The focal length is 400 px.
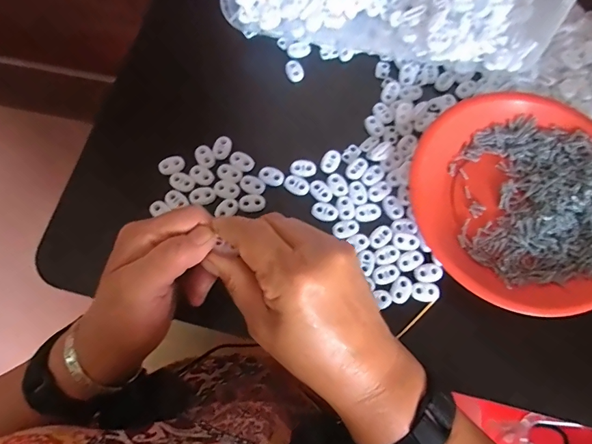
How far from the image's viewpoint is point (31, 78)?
1405 millimetres

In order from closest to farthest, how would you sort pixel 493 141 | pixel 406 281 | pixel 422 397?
pixel 422 397 < pixel 406 281 < pixel 493 141

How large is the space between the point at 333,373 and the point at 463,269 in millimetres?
170

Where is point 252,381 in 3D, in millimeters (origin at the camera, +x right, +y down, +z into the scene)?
(-40, 146, 371)

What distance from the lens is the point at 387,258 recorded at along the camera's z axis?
0.341 meters

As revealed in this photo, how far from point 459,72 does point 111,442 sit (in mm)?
417

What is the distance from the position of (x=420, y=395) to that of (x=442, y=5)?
0.343 m

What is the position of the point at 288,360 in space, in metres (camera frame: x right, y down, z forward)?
(-0.004, 0.078, 0.227)

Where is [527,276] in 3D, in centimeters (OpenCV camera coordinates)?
(19.2, 4.6, 33.1)

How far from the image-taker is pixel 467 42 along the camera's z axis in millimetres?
370

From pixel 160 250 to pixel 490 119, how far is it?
310mm

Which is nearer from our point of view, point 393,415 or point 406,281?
point 393,415

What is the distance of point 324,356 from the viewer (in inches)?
8.58

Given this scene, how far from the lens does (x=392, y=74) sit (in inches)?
15.89

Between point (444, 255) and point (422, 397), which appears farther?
point (444, 255)

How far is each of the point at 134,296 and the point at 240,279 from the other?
60 millimetres

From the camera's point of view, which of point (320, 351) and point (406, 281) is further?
point (406, 281)

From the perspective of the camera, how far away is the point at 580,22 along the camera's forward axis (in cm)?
40.3

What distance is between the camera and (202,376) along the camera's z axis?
0.378 metres

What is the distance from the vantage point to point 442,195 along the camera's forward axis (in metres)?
0.358

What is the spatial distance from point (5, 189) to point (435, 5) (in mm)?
1472

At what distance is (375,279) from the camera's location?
0.336m

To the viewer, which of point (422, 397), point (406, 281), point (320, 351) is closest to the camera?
point (320, 351)
